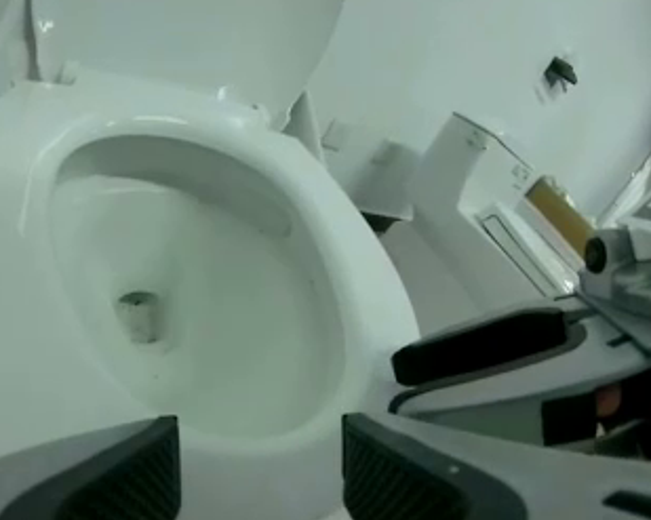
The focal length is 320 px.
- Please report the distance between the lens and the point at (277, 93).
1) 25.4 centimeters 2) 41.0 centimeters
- 2
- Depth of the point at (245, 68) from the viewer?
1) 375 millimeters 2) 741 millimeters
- 1
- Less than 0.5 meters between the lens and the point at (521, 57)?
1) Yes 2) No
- 2
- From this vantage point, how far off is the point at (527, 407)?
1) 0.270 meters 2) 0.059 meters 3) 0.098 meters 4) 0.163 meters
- 3
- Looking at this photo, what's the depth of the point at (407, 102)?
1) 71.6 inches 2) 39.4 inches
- 2
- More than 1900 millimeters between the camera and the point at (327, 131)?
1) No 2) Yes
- 1
